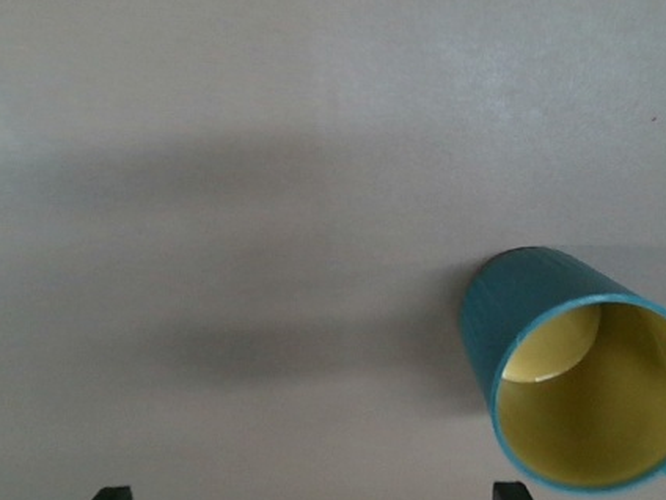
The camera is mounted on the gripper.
* **the surface at 366,176 depth estimate:** 30 centimeters
* **the cup depth estimate:** 31 centimeters
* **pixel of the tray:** not in this picture
